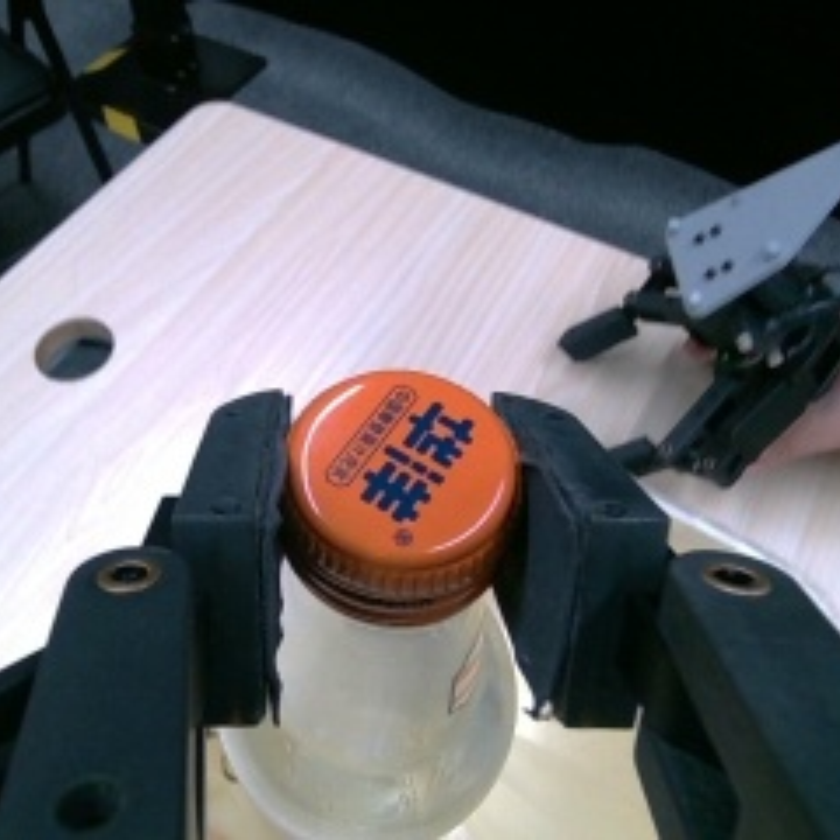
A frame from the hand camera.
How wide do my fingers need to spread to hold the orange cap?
2.6 cm
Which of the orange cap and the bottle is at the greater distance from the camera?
the bottle
